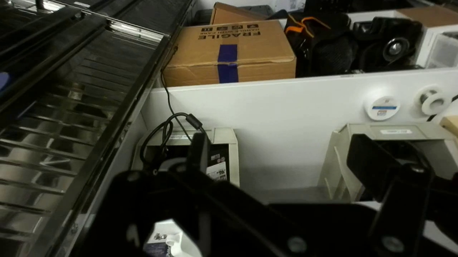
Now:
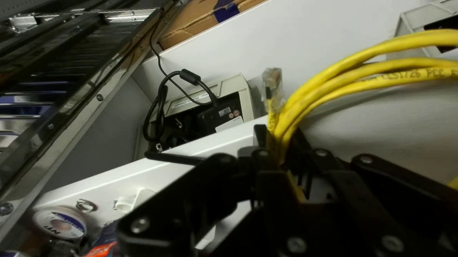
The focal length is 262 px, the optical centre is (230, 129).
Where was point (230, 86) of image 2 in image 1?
[222, 136]
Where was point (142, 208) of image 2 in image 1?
on the gripper
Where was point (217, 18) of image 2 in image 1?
[218, 70]
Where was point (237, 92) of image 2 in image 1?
[227, 144]
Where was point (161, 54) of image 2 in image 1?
[170, 90]
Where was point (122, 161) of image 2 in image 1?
hidden
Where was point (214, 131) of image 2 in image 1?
[205, 170]
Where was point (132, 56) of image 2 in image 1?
[147, 86]
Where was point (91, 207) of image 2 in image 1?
hidden
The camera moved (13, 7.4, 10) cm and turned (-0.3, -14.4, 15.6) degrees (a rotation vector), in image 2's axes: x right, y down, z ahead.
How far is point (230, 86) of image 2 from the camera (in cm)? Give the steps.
In image 1: (222, 136)
Lens distortion: small
Without the rotation = (222, 136) rotated by (0.3, 14.4, -15.6) degrees = (290, 128)
Disparity in x = 290 − 230 = 60 px
Pixels from centre = 290 − 230 = 60 px
Depth = (focal length × move right − pixels from centre × move ahead) / disparity = (262 × 13 − 60 × 10) / 60 = (3406 − 600) / 60 = 2806 / 60 = 46.8 cm
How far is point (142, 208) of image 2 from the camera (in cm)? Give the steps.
In image 1: it moves with the camera, so can't triangulate
Depth by eye ≈ 8.8 cm
